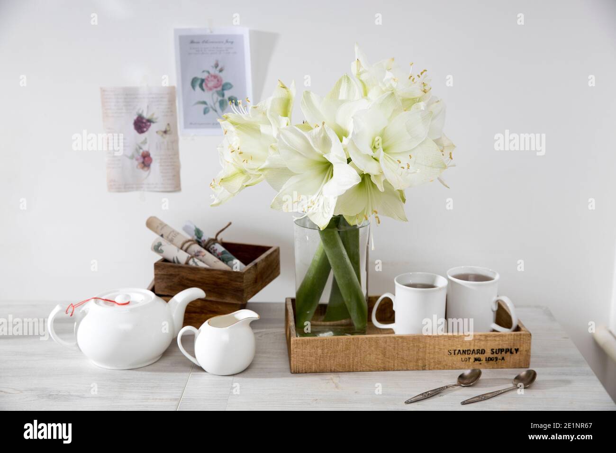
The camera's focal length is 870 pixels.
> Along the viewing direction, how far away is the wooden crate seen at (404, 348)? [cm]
141 cm
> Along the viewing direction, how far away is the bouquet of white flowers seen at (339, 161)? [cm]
126 cm
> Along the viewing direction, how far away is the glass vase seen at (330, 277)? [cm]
144 cm
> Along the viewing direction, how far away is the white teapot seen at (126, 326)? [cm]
139 cm
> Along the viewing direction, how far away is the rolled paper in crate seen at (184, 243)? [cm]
159 cm
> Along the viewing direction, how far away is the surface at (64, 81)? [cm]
167 cm
